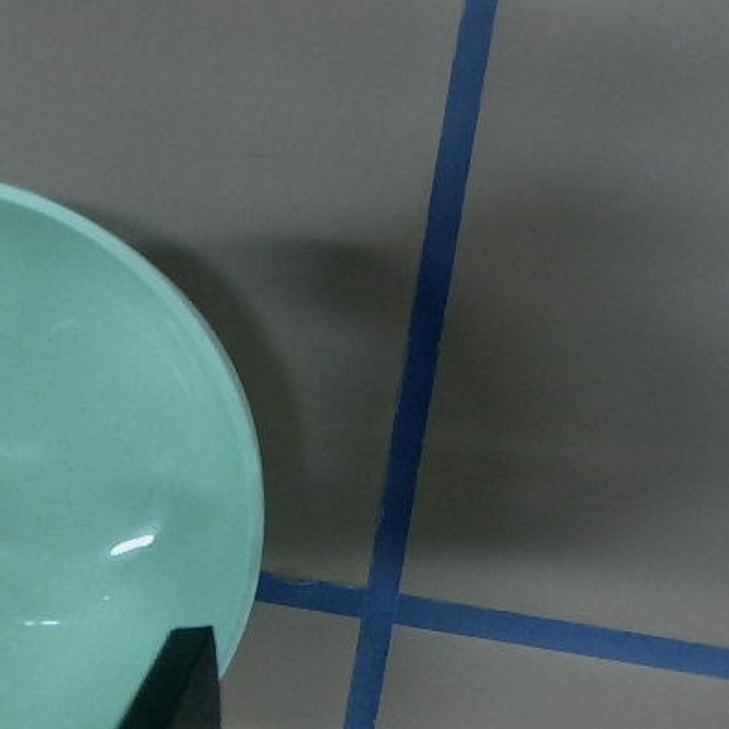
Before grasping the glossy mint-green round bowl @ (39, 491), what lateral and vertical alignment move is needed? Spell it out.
Left by twelve centimetres and up by zero centimetres.
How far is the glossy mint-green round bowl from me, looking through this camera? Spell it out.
Twenty-five centimetres.
